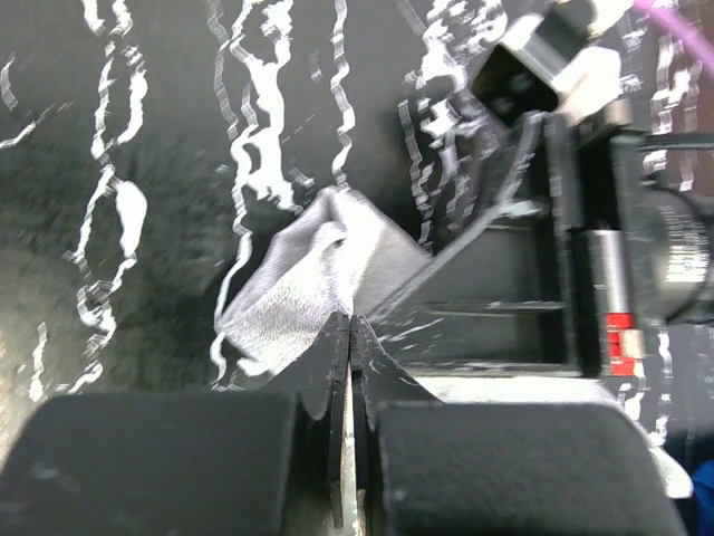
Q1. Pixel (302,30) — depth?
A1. roughly 7.8 in

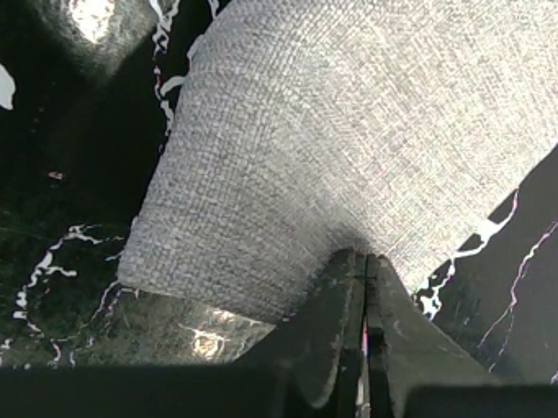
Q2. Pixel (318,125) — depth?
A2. roughly 5.2 in

